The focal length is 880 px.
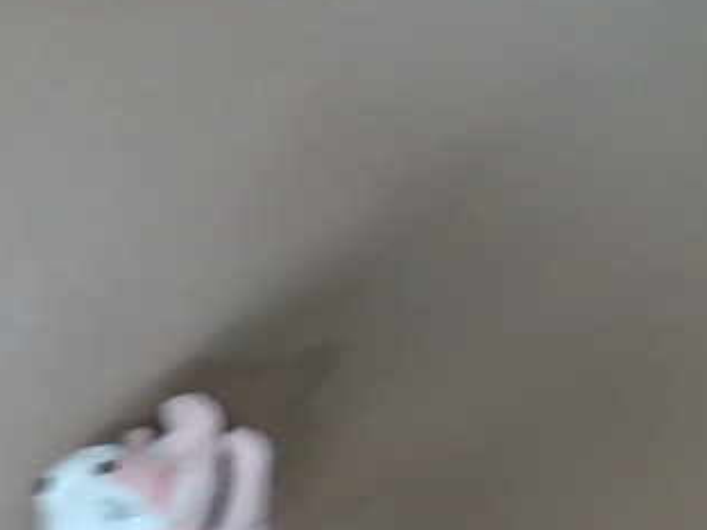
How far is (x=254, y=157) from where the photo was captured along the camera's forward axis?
1.961ft

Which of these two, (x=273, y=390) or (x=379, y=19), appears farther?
(x=273, y=390)

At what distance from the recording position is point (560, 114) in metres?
0.575

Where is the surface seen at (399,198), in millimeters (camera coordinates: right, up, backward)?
(29, 44, -600)

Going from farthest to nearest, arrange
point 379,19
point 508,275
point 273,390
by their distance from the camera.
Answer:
point 273,390, point 508,275, point 379,19

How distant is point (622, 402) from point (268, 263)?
0.267m

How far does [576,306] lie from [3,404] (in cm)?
44.4

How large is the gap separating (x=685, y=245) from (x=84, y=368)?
43.5 centimetres

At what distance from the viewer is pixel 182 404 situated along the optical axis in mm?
638

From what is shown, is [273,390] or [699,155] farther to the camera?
[273,390]

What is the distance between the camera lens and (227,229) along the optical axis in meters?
0.616

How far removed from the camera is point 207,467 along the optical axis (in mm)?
589

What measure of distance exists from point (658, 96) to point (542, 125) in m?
0.069

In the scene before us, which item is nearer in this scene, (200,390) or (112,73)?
(112,73)

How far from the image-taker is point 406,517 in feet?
2.225

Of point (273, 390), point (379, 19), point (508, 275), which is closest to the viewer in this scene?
point (379, 19)

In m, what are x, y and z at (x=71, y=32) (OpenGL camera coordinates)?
(-0.188, 0.155, -0.580)

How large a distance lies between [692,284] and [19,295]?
1.564ft

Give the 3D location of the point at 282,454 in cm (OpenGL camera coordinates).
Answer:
(-5.6, -14.7, -66.9)

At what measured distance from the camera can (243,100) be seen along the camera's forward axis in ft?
1.925

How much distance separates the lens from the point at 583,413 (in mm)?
639

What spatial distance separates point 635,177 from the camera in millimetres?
583

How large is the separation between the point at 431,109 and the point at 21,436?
411mm
